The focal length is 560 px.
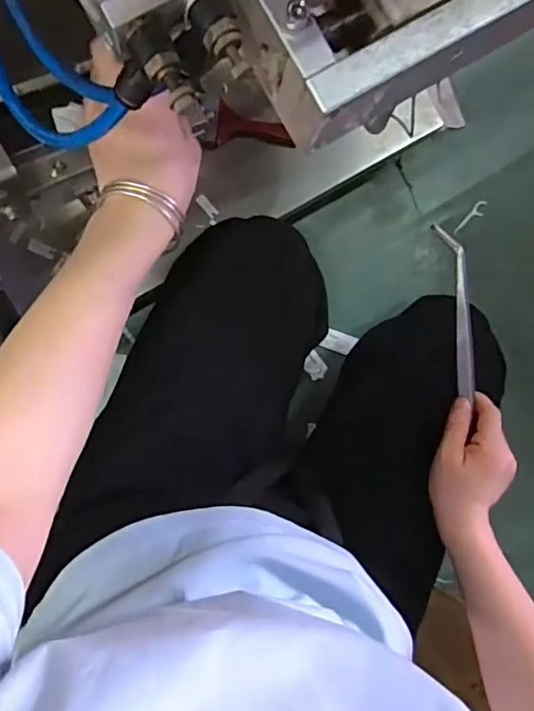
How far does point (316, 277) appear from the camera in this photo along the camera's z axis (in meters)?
0.630

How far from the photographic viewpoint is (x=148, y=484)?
0.513m

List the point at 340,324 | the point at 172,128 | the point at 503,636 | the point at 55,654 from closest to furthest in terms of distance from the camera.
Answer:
the point at 55,654
the point at 172,128
the point at 503,636
the point at 340,324

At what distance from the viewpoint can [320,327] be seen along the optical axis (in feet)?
2.092

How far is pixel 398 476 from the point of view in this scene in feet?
1.789

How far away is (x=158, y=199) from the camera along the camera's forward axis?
389mm

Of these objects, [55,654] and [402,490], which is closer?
[55,654]

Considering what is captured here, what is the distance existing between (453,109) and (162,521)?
2.506 feet

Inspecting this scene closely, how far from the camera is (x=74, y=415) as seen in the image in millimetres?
351

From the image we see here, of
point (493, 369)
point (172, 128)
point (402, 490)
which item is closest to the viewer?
point (172, 128)

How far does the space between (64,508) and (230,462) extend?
15.1 centimetres

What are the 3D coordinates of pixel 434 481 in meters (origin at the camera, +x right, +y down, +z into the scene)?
(0.153, 0.116, 0.512)

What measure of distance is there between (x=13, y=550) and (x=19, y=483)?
36 mm

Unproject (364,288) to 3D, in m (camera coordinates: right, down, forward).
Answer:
(0.150, -0.102, 0.863)

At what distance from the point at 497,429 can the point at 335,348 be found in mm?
351

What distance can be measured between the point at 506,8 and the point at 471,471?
1.195 ft

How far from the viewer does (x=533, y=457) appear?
3.282 feet

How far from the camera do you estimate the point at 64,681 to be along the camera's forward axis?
7.94 inches

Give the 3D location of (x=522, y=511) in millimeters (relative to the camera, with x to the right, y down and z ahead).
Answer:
(460, 281, 1000)

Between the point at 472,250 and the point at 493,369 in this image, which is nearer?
the point at 493,369

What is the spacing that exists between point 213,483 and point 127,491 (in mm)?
77

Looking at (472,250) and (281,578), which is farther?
(472,250)

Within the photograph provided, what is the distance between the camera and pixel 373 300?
2.836 ft
